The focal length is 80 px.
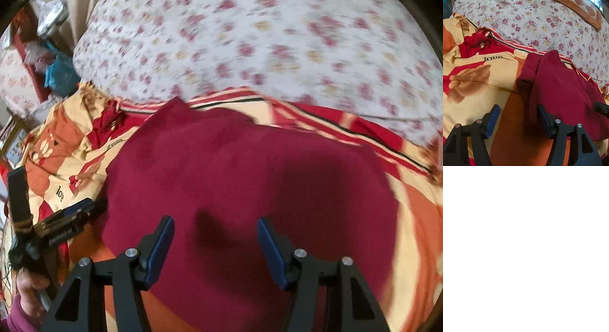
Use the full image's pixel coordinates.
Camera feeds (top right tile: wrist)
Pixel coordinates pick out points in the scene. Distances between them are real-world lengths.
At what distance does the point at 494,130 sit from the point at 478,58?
19.6 cm

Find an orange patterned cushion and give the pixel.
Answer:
[582, 12]

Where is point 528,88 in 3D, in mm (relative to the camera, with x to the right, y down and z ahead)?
(5, 10, 149)

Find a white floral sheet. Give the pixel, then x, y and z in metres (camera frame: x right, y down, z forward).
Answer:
(557,25), at (0.144, -0.250, 0.257)

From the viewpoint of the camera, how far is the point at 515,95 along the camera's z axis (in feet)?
0.476

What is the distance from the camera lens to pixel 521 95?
0.493 ft

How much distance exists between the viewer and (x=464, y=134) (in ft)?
0.165

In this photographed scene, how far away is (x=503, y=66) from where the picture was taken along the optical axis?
7.47 inches

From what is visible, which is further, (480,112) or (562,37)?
(562,37)

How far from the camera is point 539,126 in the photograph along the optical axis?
108mm

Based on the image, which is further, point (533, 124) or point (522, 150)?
point (533, 124)

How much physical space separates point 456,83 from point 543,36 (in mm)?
332

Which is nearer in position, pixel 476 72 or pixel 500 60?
pixel 476 72

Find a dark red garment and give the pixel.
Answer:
(563,89)

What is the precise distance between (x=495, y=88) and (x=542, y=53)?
23.3 cm

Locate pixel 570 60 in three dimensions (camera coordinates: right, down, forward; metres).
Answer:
(0.202, -0.100, 0.305)

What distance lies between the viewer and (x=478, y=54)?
215mm

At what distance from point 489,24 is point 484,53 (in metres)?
0.160

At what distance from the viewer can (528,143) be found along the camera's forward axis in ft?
0.304

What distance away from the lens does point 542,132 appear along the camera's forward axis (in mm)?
107
